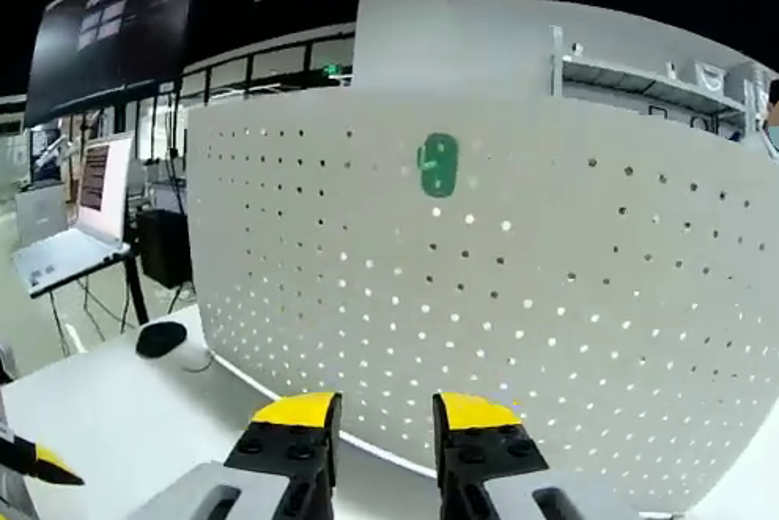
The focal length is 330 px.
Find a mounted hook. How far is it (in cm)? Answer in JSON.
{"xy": [438, 164], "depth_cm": 22.6}
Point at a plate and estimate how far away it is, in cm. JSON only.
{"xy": [567, 323], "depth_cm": 20.3}
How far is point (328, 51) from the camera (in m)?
3.470
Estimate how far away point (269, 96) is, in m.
0.289
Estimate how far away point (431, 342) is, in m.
0.259
